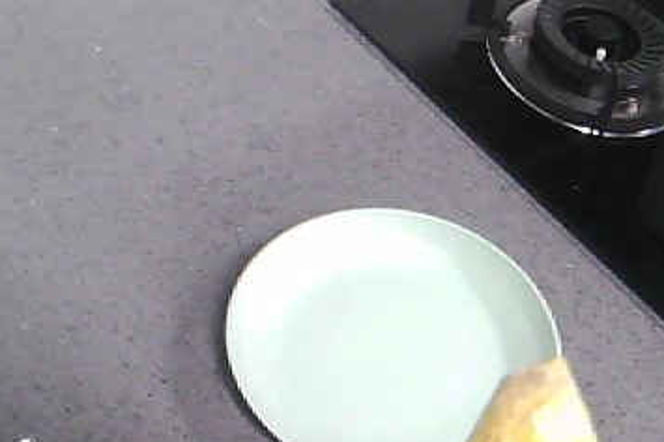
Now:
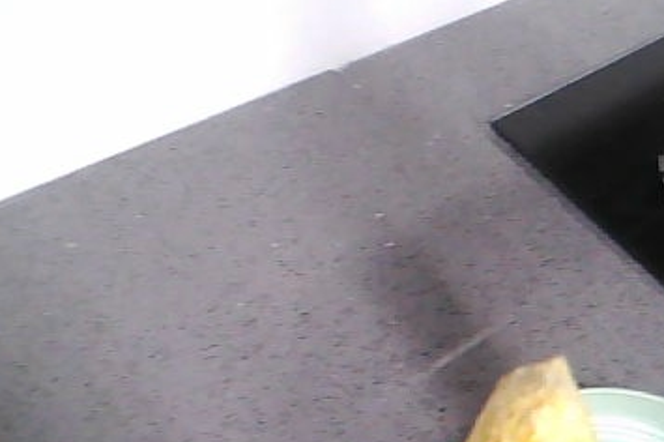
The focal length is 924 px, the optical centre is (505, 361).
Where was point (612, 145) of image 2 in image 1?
[441, 20]
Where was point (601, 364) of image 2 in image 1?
[402, 200]
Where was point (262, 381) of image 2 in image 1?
[69, 192]
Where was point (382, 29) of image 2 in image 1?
out of view
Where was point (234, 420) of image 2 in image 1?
[37, 221]
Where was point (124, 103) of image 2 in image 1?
out of view
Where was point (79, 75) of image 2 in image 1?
out of view
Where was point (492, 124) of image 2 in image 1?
out of view
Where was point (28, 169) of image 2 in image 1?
out of view
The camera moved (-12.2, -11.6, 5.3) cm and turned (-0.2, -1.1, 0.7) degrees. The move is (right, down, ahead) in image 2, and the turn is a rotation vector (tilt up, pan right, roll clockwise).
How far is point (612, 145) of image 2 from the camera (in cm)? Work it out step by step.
Same point in image 1: (441, 20)
Lens distortion: small
Without the rotation = (441, 20) rotated by (0.2, 1.1, -0.7) degrees = (455, 17)
Shift in x = 455 - 612 = -157 px
Pixels from centre = 455 - 505 = -50 px
Depth = (focal length · move right - pixels from centre · move ahead) / shift = (924 · (-12.2) - (-50) · 5.3) / (-157) = (-11272.8 - (-265)) / (-157) = -11007.8 / (-157) = 70.1 cm
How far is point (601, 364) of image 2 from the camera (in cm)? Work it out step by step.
Same point in image 1: (402, 200)
Lens distortion: small
Without the rotation = (402, 200) rotated by (0.2, 1.1, -0.7) degrees = (418, 198)
Shift in x = 418 - 601 = -183 px
Pixels from centre = 418 - 505 = -87 px
Depth = (focal length · move right - pixels from centre · move ahead) / shift = (924 · (-12.2) - (-87) · 5.3) / (-183) = (-11272.8 - (-461.1)) / (-183) = -10811.7 / (-183) = 59.1 cm
